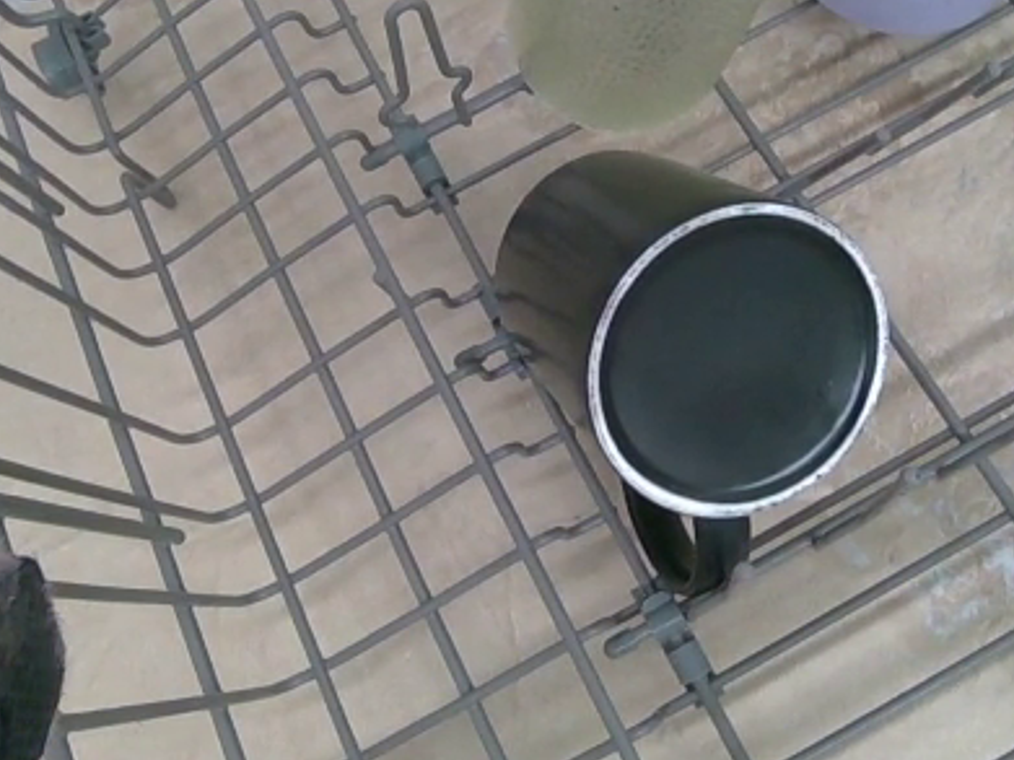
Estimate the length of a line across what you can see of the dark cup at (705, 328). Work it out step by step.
Real size ≈ 11.5 cm
Opposite edges: (597, 154), (806, 488)
Size in the image = √((806 − 597)² + (488 − 154)²) = 394 px
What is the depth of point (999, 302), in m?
0.359
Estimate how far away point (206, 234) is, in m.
0.379
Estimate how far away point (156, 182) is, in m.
0.400
